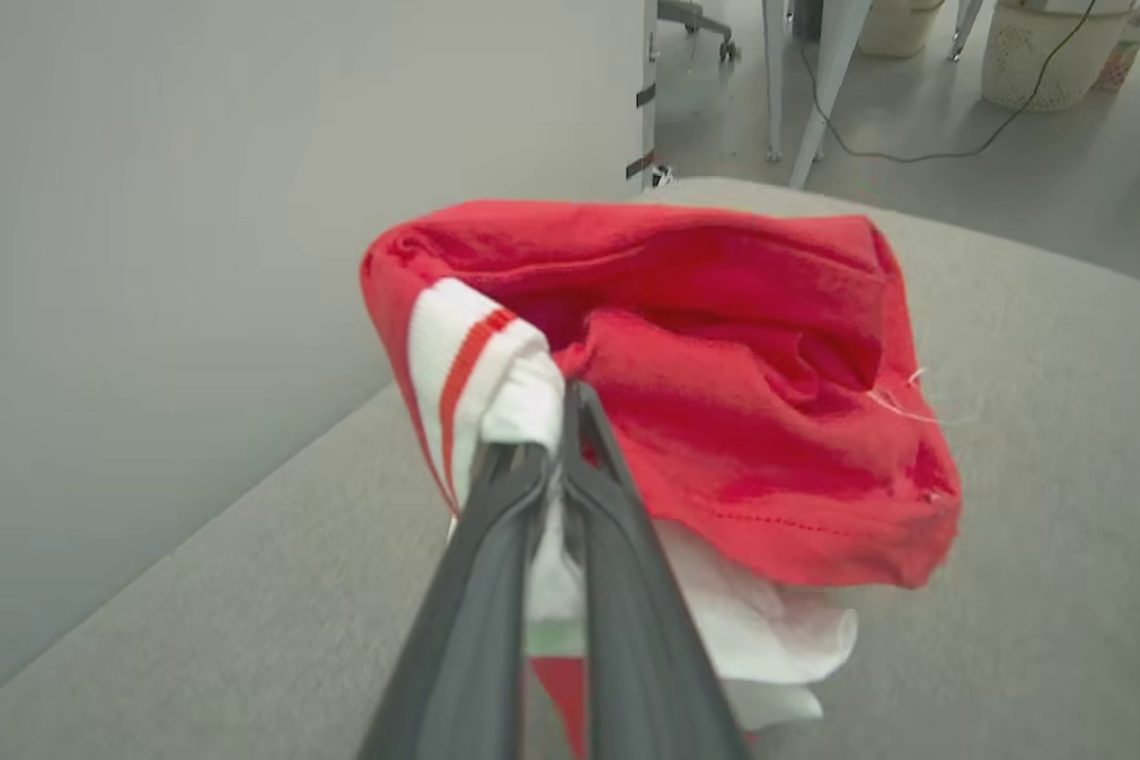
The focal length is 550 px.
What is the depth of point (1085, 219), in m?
1.175
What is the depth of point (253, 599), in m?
0.279
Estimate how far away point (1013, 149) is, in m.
1.418
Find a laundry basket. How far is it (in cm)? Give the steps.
Position in the image: (1028, 32)
Edges: (987, 45), (1103, 66)
Apparent size = √((1103 - 987)² + (66 - 45)²) = 118 px
Actual size ≈ 29.8 cm
Depth = focal length × actual size / apparent size = 550 × 29.8 / 118 = 138.9 cm
